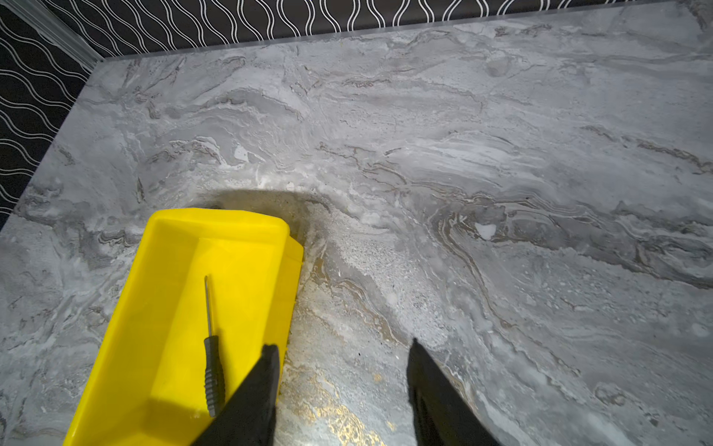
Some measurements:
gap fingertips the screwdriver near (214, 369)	25.7 centimetres.
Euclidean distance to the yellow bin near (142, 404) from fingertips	33.9 centimetres.
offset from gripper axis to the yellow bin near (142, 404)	23.9 centimetres left / 21.8 centimetres down.
